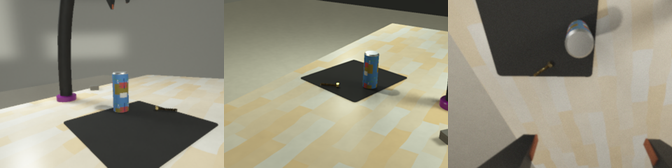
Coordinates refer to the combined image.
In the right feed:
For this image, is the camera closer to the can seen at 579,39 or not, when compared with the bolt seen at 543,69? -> Yes
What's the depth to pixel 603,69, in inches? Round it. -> Approximately 17 in.
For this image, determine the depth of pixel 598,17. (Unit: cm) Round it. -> Pixel 598,17 sits about 35 cm away.
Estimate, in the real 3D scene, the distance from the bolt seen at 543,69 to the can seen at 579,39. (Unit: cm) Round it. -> The distance is about 19 cm.
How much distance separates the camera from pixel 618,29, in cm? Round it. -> Looks like 36 cm.
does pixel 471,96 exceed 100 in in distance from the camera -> No
